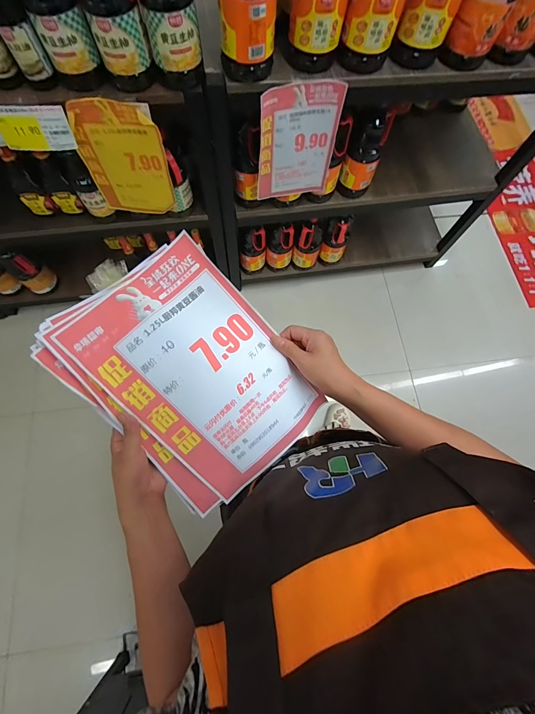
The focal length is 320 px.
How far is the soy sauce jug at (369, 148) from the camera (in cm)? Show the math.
Edges: (377, 109), (348, 197)
Physical size ≈ 28.4 cm
Size in the image = sqrt((377 - 348)^2 + (197 - 109)^2) = 93 px
Distance = focal length * physical size / size in the image = 320 * 28.4 / 93 = 97.7 cm
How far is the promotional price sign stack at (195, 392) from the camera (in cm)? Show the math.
Edges: (105, 289), (265, 470)
Physical size ≈ 30.2 cm
Size in the image = sqrt((265 - 105)^2 + (470 - 289)^2) = 242 px
Distance = focal length * physical size / size in the image = 320 * 30.2 / 242 = 39.9 cm
